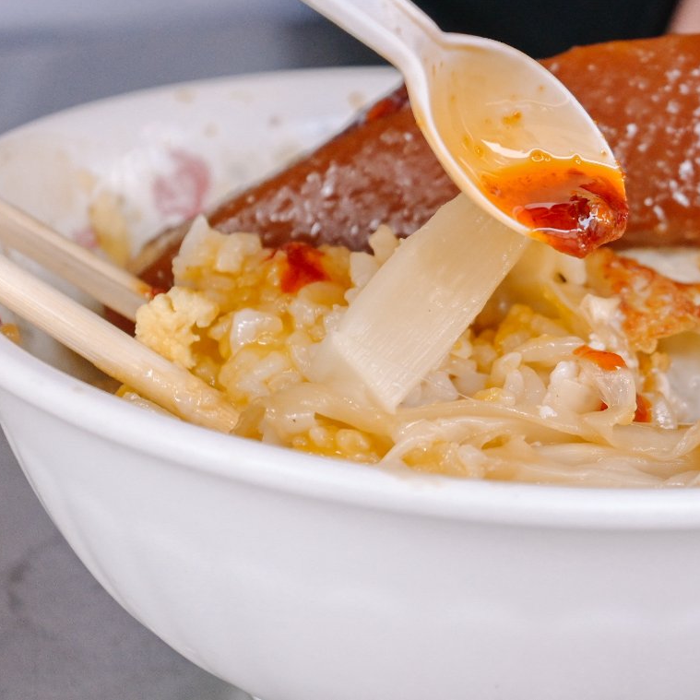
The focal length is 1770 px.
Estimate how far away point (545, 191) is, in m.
0.210
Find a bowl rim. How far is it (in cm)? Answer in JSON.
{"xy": [464, 492], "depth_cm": 17.6}
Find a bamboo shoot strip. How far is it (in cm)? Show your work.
Location: (421, 302)
Edge pixels: (352, 381), (494, 219)
Apparent size = sqrt((494 - 352)^2 + (381 - 219)^2) = 215 px
Real size: about 2.5 cm
Depth = focal length * real size / apparent size = 1770 * 2.5 / 215 = 20.6 cm
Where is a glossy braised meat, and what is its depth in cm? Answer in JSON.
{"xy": [665, 136], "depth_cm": 23.9}
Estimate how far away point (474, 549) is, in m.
0.179
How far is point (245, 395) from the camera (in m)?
0.206
